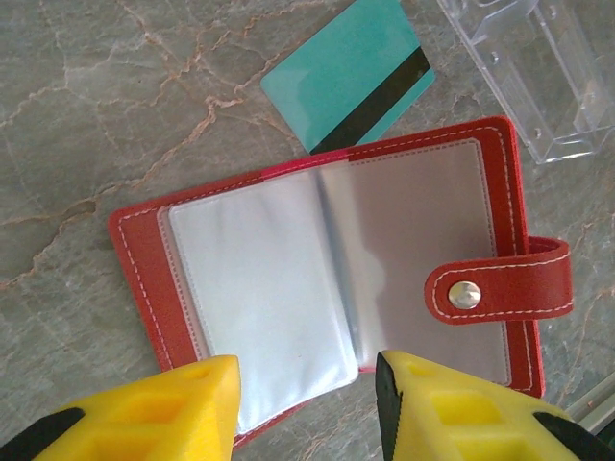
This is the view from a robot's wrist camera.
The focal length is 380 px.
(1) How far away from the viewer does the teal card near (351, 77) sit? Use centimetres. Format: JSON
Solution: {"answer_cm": 16.9}
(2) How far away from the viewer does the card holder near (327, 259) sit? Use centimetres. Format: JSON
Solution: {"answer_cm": 15.6}
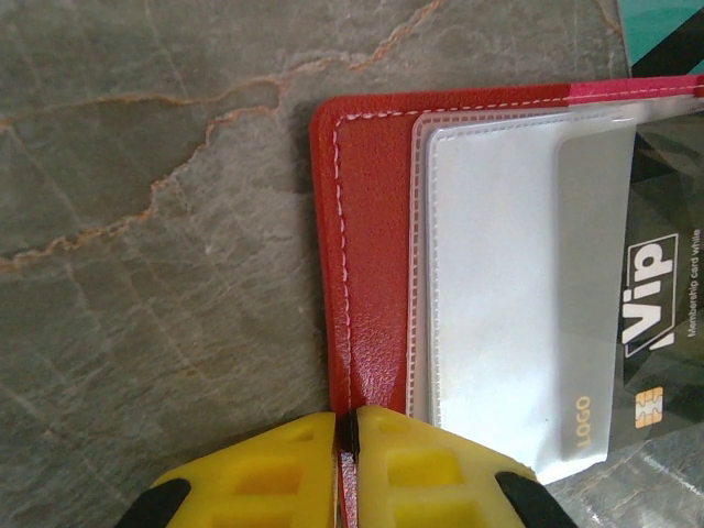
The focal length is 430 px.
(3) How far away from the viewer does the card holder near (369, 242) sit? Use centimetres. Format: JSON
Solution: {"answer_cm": 7.8}
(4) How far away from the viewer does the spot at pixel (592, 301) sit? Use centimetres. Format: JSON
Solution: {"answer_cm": 10.2}
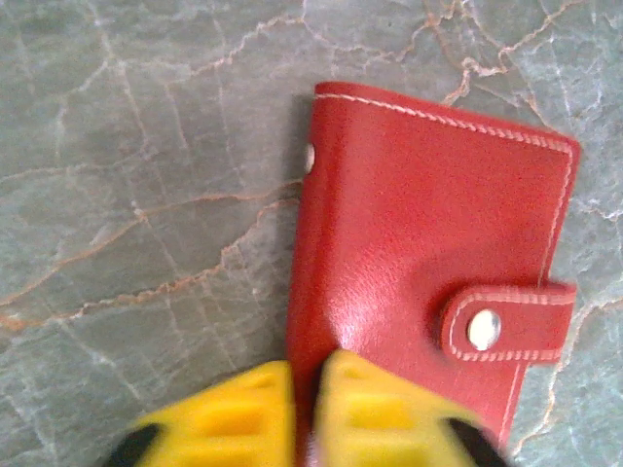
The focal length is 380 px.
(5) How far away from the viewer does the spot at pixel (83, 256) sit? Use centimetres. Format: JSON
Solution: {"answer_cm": 7.9}
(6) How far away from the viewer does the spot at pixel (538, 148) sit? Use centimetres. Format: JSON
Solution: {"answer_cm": 9.5}
